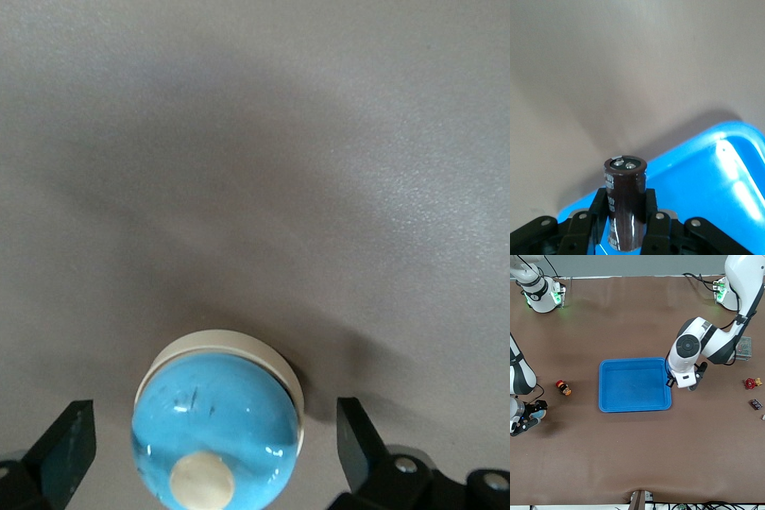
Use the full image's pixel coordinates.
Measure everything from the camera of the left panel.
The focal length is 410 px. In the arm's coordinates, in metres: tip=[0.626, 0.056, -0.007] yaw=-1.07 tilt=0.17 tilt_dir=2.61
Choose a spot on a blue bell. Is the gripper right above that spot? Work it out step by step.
Blue bell: pixel (218, 425)
Going straight down, the gripper lands at: (215, 406)
Offset right in the image ≈ 0.009 m
Offset up in the image ≈ 0.016 m (measured parallel to the ground, though from here the point appears below the landing spot)
Image right, in the arm's axes = (cos(yaw), sin(yaw)) = (cos(-1.07), sin(-1.07)) = (0.480, -0.877)
Image up, in the arm's axes = (-sin(yaw), cos(yaw)) = (0.877, 0.480)
Move = offset right * image right + offset up * image up = 0.009 * (0.480, -0.877) + 0.016 * (0.877, 0.480) = (0.018, 0.000) m
New position = tip + move = (0.626, 0.056) + (0.018, 0.000) = (0.644, 0.056) m
Distance to move = sqrt(0.018^2 + 0.000^2) = 0.018 m
Lined up (within 0.02 m)? 0.018 < 0.02, so yes
